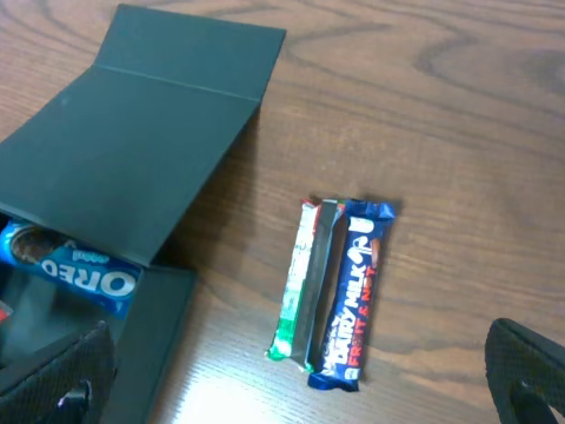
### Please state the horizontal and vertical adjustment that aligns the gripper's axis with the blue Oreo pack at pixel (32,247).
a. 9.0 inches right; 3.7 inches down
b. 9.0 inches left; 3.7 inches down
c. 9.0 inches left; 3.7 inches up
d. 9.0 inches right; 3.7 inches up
b. 9.0 inches left; 3.7 inches down

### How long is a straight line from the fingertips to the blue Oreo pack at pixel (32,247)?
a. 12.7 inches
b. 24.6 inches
a. 12.7 inches

